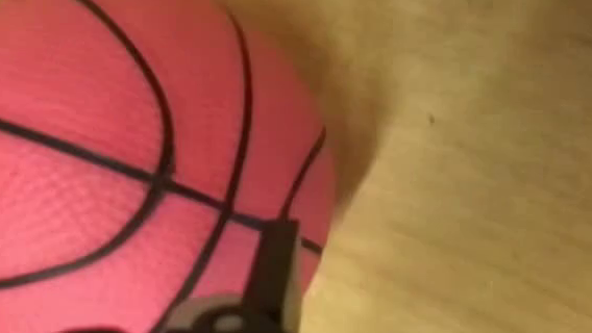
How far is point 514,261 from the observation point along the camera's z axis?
0.27 meters

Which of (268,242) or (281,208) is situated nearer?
(268,242)

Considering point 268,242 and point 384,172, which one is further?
point 384,172

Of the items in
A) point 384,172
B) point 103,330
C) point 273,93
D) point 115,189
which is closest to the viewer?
point 103,330

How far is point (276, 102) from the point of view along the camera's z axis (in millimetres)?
208

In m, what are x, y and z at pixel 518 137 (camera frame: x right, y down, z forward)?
(0.075, -0.010, 0.252)

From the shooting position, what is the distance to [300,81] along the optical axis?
0.22 m

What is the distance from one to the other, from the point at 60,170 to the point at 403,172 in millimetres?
125

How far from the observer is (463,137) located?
0.26 metres

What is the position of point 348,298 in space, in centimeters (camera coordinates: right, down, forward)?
(2.0, 5.0, 29.2)

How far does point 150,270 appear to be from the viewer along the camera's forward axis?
188 mm

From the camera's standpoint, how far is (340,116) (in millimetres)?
265

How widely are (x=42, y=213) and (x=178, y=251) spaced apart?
3.2 centimetres

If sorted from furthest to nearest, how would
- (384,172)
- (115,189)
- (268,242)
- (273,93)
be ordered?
(384,172), (273,93), (115,189), (268,242)

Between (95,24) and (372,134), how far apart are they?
0.351 feet

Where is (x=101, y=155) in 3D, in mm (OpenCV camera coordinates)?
(-45, -3, 183)

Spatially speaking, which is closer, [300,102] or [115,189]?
[115,189]

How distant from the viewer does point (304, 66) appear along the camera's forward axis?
262 mm

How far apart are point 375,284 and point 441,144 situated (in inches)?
2.45

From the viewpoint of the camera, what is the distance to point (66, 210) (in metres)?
0.18

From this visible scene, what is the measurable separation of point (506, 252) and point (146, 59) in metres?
0.15

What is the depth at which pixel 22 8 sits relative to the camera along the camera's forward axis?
7.72 inches

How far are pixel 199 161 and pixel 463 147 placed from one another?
0.11 meters
